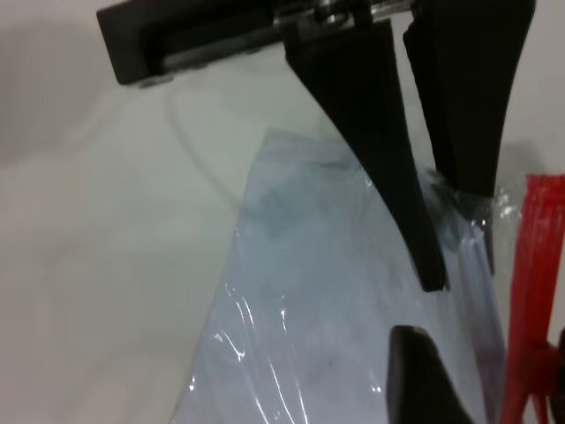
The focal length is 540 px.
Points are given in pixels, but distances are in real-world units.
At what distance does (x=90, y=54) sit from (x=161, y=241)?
15.3 centimetres

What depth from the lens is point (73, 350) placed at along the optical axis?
31.1 centimetres

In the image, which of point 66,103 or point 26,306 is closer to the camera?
point 26,306

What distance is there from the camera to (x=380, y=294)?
28.4 cm

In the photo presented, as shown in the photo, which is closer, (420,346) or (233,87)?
(420,346)

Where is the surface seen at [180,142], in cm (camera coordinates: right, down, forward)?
(-6.1, -4.7, 34.0)

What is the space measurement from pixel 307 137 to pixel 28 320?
0.654 ft

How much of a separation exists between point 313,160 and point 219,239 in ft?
0.24

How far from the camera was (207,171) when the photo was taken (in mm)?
329

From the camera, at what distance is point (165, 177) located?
33.4 cm

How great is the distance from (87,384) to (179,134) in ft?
0.52

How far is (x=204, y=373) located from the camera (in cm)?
29.1

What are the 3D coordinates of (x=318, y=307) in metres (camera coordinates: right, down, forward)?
(0.022, 0.049, 0.290)

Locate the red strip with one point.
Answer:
(529,292)

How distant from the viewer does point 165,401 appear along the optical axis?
0.952 ft

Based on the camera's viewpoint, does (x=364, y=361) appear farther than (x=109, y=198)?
No

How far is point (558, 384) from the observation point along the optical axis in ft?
0.41

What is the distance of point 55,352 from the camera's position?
0.31 metres
